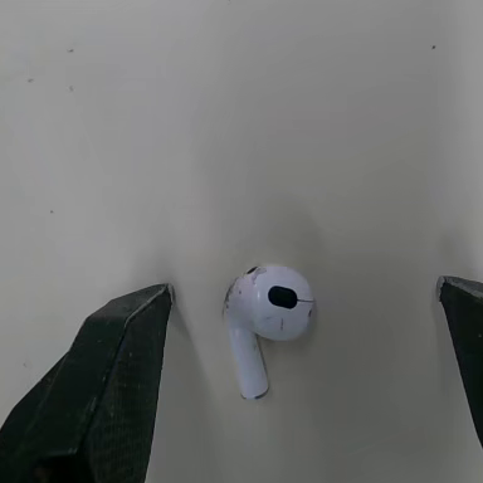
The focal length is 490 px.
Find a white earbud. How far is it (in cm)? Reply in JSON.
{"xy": [268, 302], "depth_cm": 10.1}
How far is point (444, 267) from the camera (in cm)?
10.7
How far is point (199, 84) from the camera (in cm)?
9.7
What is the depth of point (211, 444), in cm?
11.1
